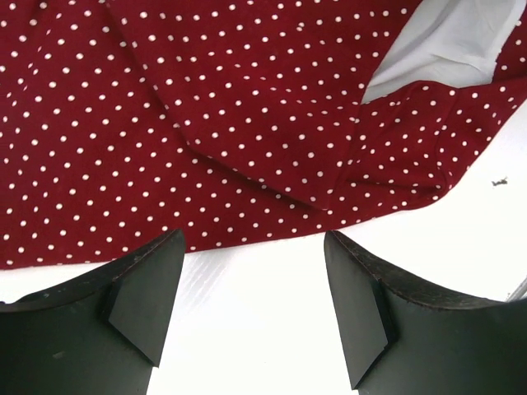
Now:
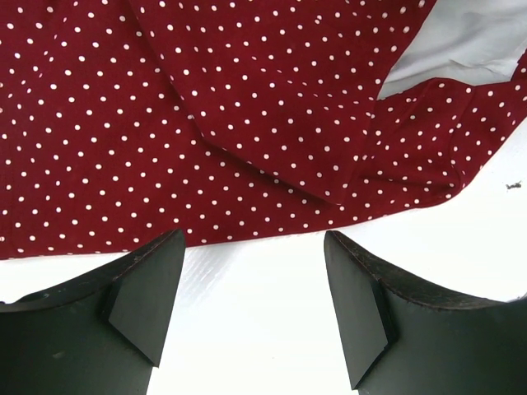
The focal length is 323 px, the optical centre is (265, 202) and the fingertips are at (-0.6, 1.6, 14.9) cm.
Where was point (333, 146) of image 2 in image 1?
[317, 152]
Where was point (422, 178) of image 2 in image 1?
[409, 180]
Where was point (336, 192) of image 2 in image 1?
[321, 197]
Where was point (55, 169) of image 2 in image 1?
[42, 180]
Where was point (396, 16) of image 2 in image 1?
[376, 22]
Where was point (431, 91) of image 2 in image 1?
[415, 94]
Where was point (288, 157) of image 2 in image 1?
[273, 164]
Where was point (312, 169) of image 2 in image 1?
[297, 175]
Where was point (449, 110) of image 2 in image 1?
[433, 113]
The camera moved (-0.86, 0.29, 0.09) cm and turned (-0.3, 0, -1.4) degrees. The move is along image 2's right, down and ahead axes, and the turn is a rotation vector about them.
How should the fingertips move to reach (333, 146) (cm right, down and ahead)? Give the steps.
Same point in image 1: (317, 152)
Lens distortion: small
With the camera's turn undone = (317, 152) rotated by (0.3, 0, 1.4) degrees = (318, 152)
Parallax in x = 318 - 333 = -15 px
Pixels from centre = 318 - 265 = 53 px
Depth = (focal length × move right - pixels from centre × move ahead) / parallax = (323 × (-0.86) - 53 × 0.09) / (-15) = (-277.78 - 4.77) / (-15) = -282.55 / (-15) = 18.8 cm
Right of the camera = (x - centre x) × depth / focal length = (333 - 265) × 18.8 / 323 = 4.0 cm
Down from the camera = (y - centre y) × depth / focal length = (146 - 202) × 18.8 / 323 = -3.3 cm
Offset = (right, down, depth) - fingertips = (4.0, -3.3, 18.8) - (-0.6, 1.6, 14.9) = (4.6, -4.9, 3.9) cm
Would the fingertips close on that exact spot? no
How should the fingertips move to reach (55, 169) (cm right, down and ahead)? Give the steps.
Same point in image 1: (42, 180)
Lens distortion: small
With the camera's turn undone = (42, 180) rotated by (0.3, 0, 1.4) degrees = (43, 173)
Parallax in x = 43 - 55 = -12 px
Pixels from centre = 43 - 265 = -222 px
Depth = (focal length × move right - pixels from centre × move ahead) / parallax = (323 × (-0.86) - (-222) × 0.09) / (-12) = (-277.78 - (-19.98)) / (-12) = -257.8 / (-12) = 21.5 cm
Right of the camera ≈ -14.2 cm
Down from the camera ≈ -2.2 cm
Offset = (right, down, depth) - fingertips = (-14.2, -2.2, 21.5) - (-0.6, 1.6, 14.9) = (-13.6, -3.8, 6.6) cm
Would the fingertips close on that exact spot? no
